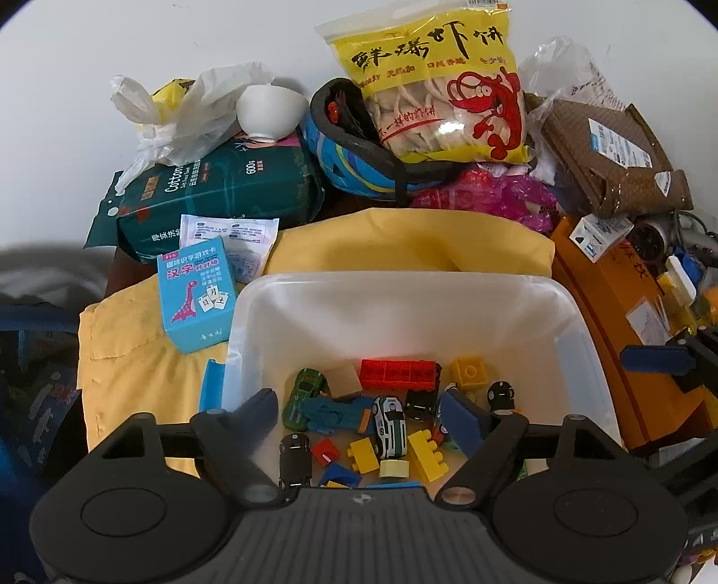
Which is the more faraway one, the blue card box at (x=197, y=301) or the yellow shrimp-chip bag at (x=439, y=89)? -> yellow shrimp-chip bag
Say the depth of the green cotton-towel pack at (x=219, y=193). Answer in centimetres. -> 35
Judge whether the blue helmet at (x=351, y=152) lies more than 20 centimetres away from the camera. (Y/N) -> Y
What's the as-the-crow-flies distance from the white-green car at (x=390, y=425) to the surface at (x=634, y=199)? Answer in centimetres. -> 40
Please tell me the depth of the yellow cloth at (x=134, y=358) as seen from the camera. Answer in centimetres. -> 29
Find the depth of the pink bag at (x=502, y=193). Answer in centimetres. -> 41
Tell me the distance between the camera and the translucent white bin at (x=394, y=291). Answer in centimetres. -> 25
